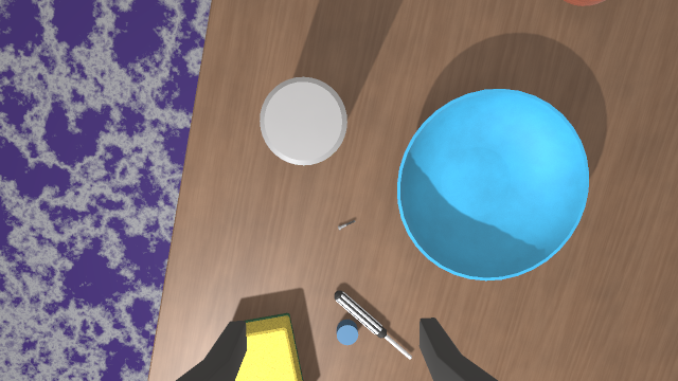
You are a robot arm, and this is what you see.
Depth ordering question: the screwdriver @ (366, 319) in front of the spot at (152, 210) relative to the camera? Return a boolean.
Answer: true
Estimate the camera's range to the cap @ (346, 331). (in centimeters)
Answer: Around 43.9 cm.
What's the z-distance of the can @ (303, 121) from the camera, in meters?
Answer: Close to 0.299 m.
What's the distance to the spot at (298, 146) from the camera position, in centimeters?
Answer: Maybe 30.1 cm.
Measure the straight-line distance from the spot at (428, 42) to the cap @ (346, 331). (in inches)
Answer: Around 12.5 in, point to point.
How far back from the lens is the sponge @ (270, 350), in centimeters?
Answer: Roughly 41.5 cm.
